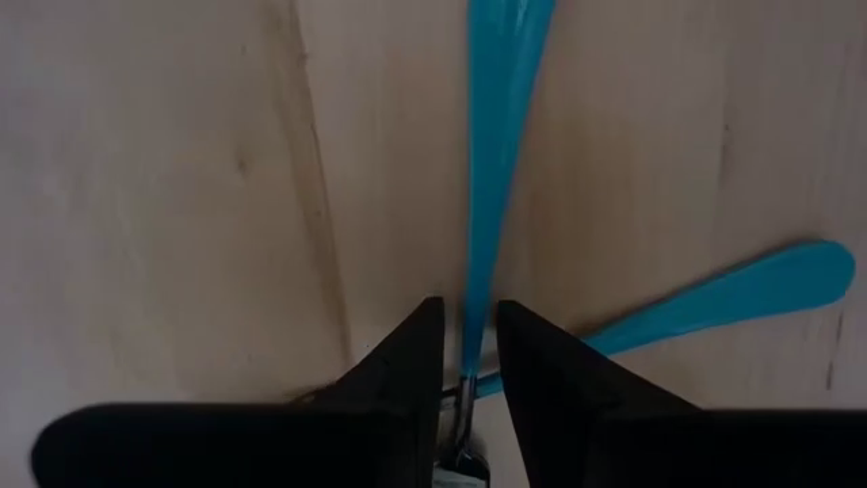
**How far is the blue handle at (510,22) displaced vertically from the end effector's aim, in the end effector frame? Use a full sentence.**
In the gripper frame, the vertical correction needed to align with the blue handle at (510,22) is 6.9 centimeters up.

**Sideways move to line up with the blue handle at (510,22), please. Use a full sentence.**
The side offset from the fingertips to the blue handle at (510,22) works out to 0.5 centimeters to the right.

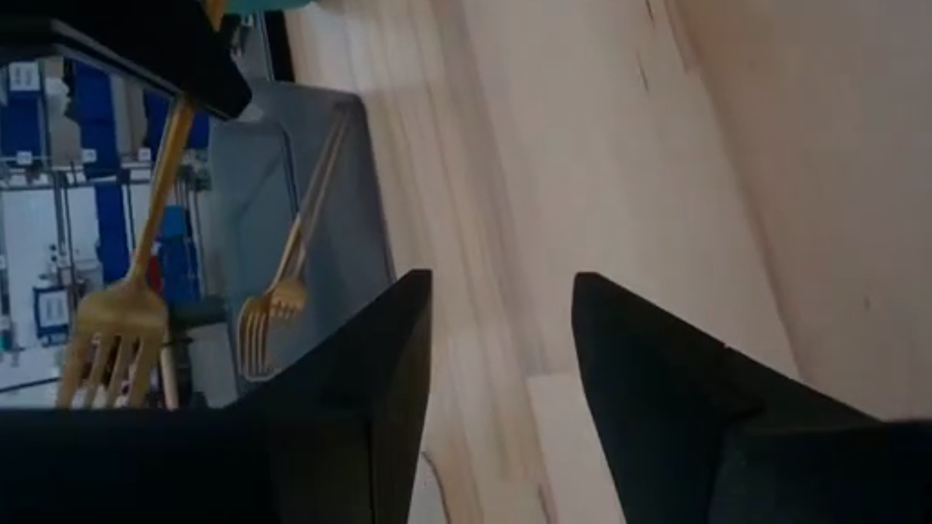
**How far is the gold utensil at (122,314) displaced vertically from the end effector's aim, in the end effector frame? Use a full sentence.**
In the gripper frame, the vertical correction needed to align with the gold utensil at (122,314) is 4.4 centimeters down.

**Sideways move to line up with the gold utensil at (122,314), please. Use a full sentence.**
The side offset from the fingertips to the gold utensil at (122,314) works out to 12.1 centimeters to the left.

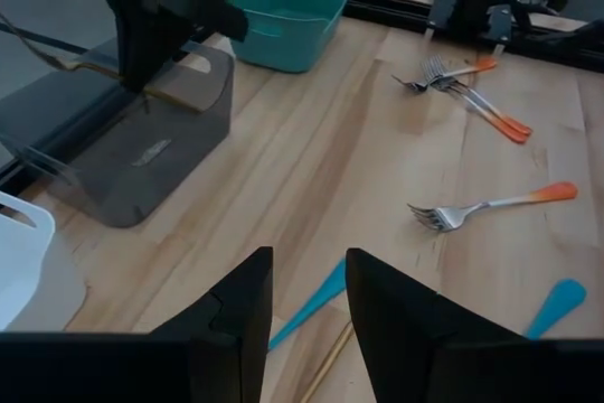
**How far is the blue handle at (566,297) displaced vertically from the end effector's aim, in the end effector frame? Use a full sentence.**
In the gripper frame, the vertical correction needed to align with the blue handle at (566,297) is 11.8 centimeters down.

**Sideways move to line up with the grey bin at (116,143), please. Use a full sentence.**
The side offset from the fingertips to the grey bin works out to 19.0 centimeters to the left.

